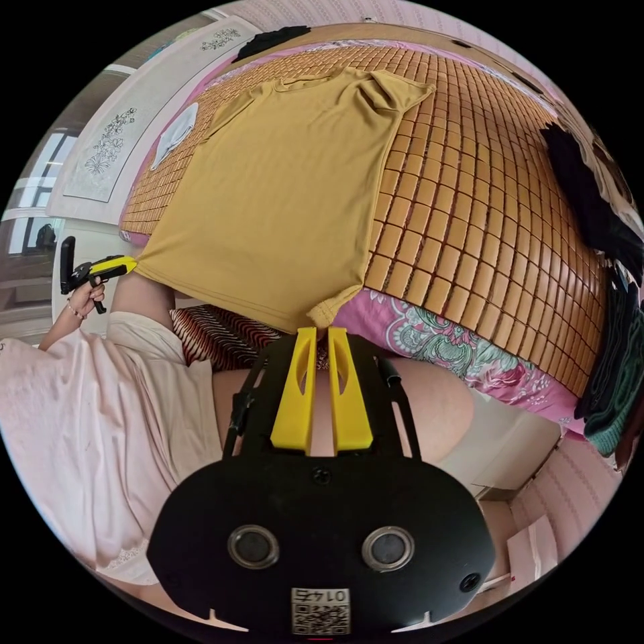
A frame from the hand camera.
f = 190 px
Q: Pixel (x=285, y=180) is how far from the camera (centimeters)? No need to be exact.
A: Approx. 21 cm.
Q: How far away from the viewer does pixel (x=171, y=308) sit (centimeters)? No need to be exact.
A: Approx. 31 cm.
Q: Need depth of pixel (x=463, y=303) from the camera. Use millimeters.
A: Approx. 169 mm.
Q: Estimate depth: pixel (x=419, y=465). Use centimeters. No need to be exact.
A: Approx. 4 cm.
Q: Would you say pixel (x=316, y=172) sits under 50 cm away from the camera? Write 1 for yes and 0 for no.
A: 1
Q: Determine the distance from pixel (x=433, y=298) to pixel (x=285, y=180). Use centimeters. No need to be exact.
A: Approx. 25 cm.
